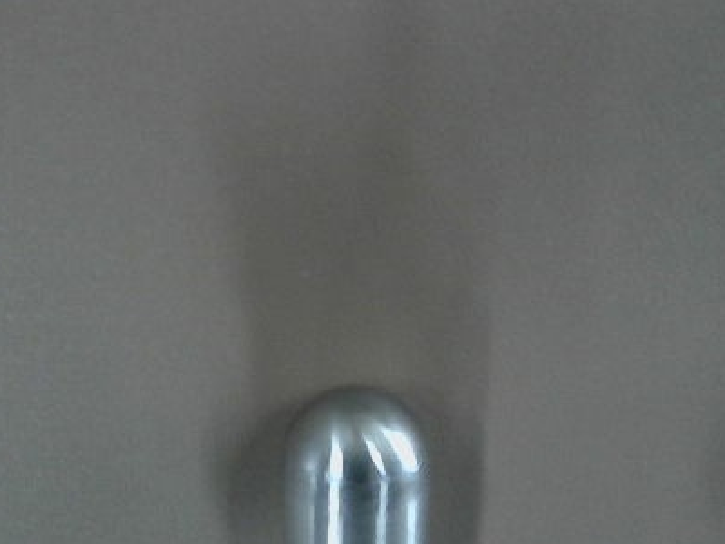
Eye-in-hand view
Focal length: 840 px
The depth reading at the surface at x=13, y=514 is 15.4 cm.
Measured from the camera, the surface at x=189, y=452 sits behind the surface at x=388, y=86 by 2.3 cm.
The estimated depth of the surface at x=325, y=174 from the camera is 13.4 cm.
